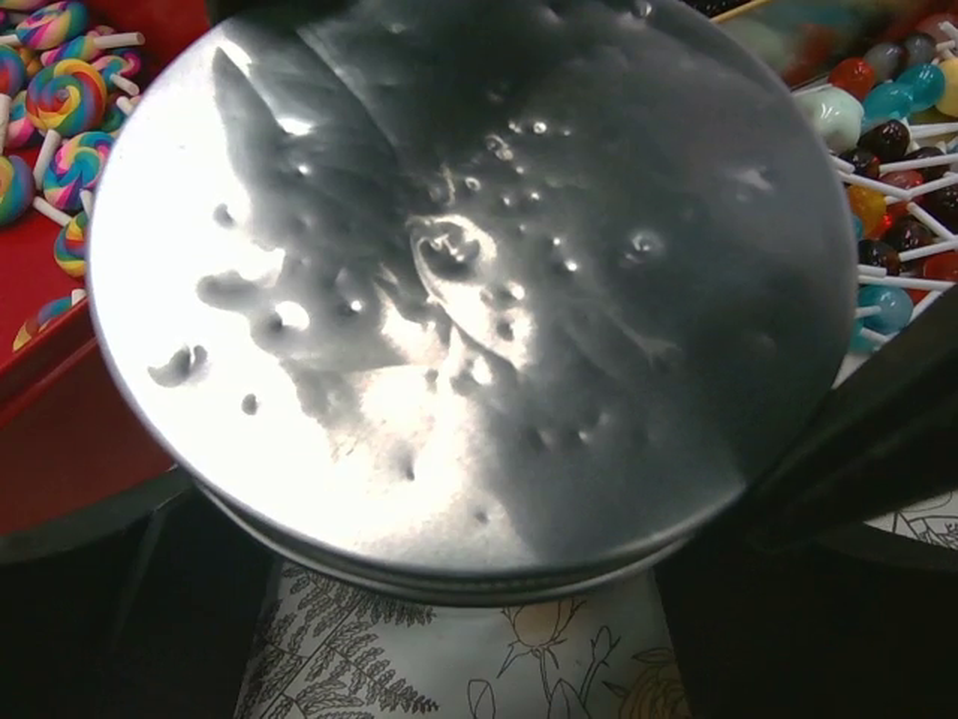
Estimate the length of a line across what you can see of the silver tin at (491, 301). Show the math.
Physical span ≈ 7.6 cm
Endpoints: (93, 301), (852, 301)
Apparent span = 852 - 93 = 759 px
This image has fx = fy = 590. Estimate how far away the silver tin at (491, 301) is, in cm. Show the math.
Distance from the camera = focal length · physical span / apparent span = 590 · 7.6 / 759 = 5.9 cm
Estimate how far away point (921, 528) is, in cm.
14.9
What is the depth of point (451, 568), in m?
0.05
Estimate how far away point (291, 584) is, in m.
0.14
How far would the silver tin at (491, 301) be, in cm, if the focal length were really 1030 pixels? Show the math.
Distance from the camera = focal length · physical span / apparent span = 1030 · 7.6 / 759 = 10.3 cm
